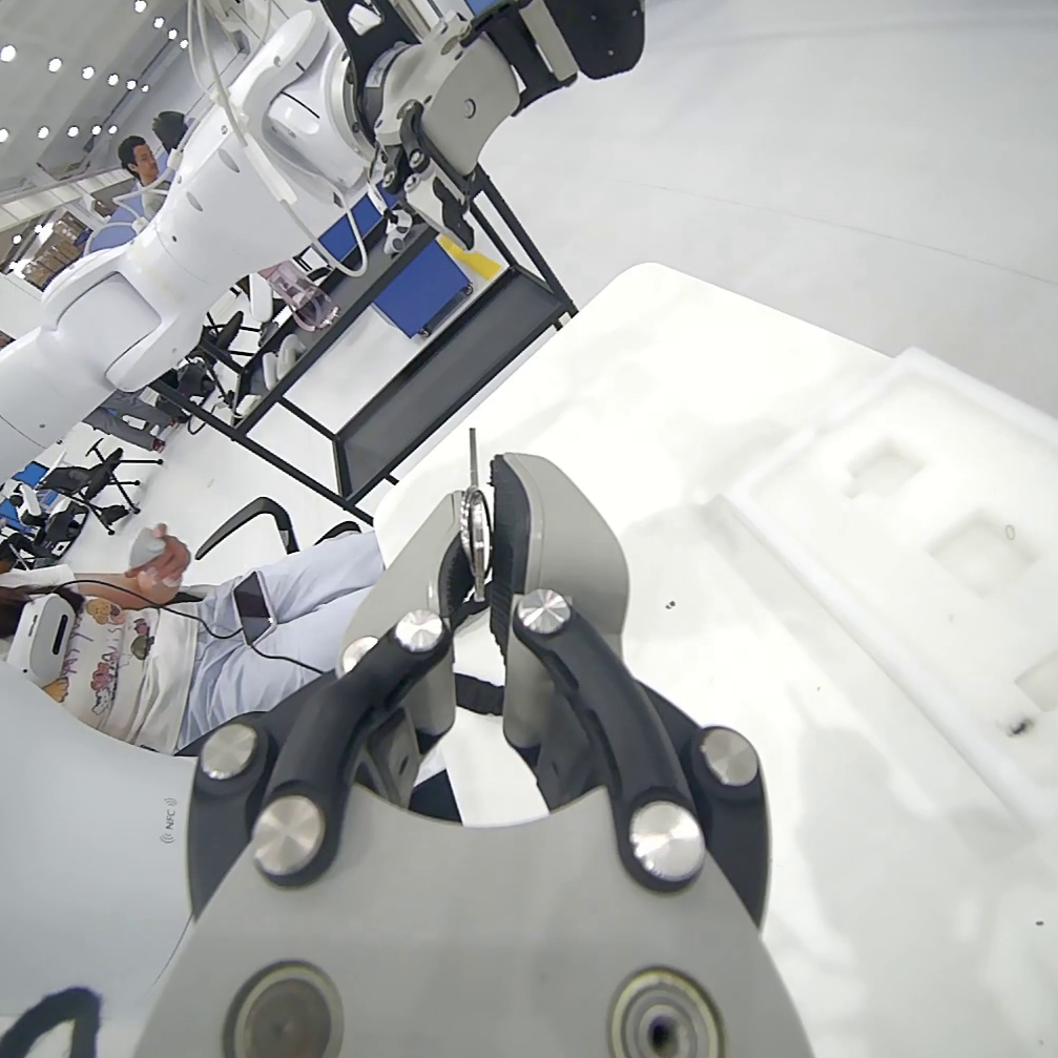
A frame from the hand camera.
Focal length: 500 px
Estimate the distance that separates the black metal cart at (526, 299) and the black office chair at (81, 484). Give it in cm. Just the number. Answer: 433.5
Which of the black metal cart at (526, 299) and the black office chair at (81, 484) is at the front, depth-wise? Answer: black metal cart
